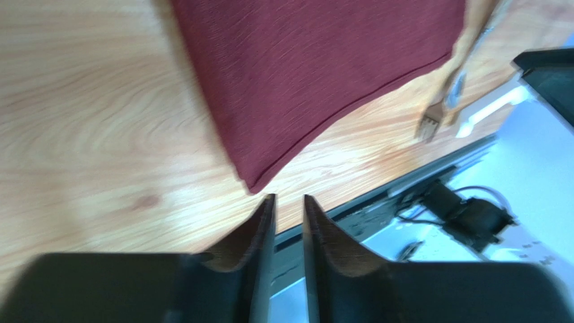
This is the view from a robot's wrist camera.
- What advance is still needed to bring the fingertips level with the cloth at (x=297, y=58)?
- approximately 9.4 centimeters
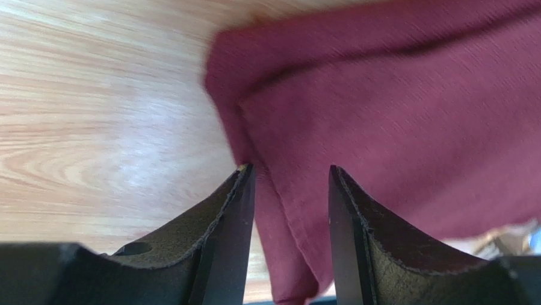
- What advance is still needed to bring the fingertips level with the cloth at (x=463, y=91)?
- approximately 3.9 centimeters
